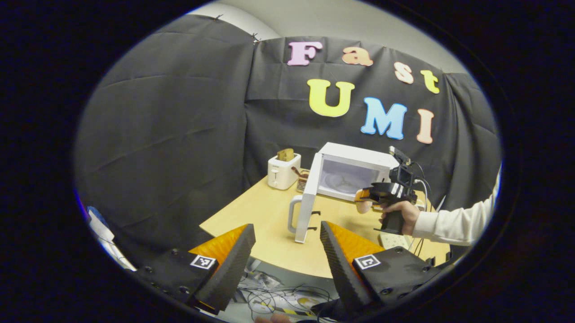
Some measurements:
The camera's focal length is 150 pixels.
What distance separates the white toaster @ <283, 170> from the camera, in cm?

76.8

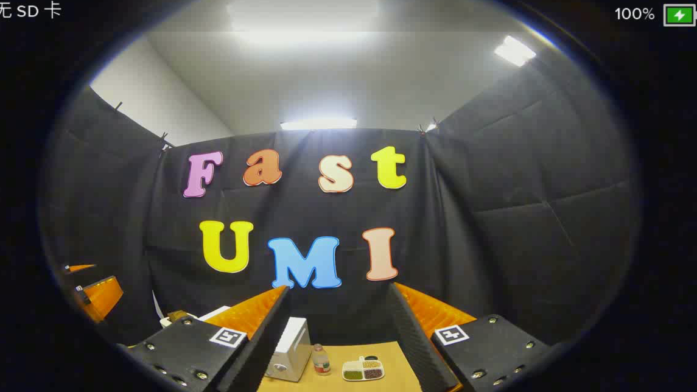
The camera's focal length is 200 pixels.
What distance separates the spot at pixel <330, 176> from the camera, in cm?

94.3

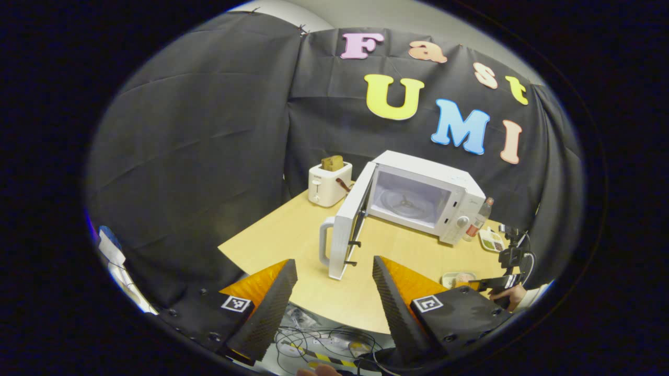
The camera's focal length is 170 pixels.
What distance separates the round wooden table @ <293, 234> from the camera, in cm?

58.1

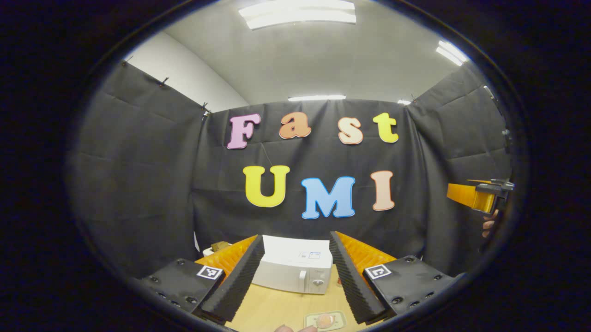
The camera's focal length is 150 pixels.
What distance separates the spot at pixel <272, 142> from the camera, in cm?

111.9

